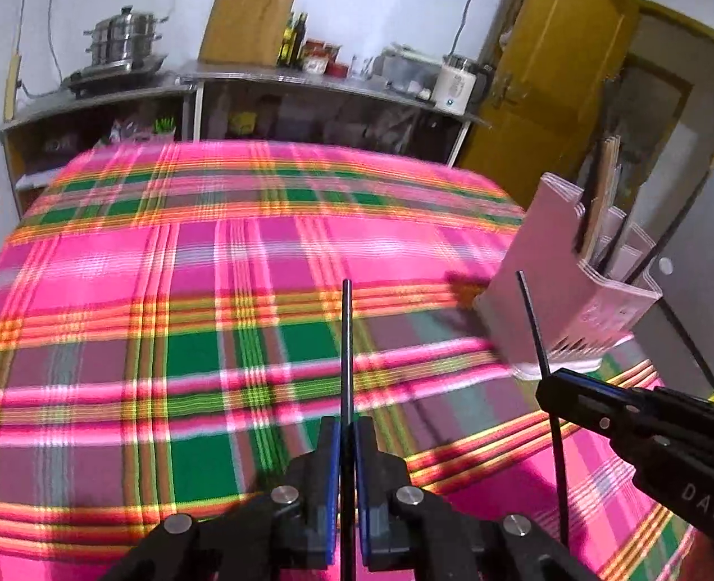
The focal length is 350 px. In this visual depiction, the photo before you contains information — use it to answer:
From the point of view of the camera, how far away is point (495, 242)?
432 mm

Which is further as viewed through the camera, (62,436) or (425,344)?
(425,344)

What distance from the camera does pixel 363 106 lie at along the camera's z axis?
1429mm

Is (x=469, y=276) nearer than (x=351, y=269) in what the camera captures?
No

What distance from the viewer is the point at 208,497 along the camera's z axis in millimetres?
141

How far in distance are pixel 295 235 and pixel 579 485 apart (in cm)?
32.8

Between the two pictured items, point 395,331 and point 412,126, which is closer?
point 395,331

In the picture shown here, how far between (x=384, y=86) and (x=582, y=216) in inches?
53.25

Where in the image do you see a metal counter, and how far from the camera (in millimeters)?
(264, 77), 945 millimeters

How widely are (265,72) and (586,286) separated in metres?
1.235

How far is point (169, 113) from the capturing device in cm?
91.8

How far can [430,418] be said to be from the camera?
212mm

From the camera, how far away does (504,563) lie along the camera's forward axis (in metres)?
0.052

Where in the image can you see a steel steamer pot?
(124, 37)

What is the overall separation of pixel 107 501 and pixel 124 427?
1.78 inches

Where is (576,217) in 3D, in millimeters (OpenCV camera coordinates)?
(154, -56, 206)

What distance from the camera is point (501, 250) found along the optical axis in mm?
419

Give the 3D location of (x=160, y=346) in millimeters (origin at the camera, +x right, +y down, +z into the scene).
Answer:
(-128, 33, 198)

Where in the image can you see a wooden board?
(248, 18)

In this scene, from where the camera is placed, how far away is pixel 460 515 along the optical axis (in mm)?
67
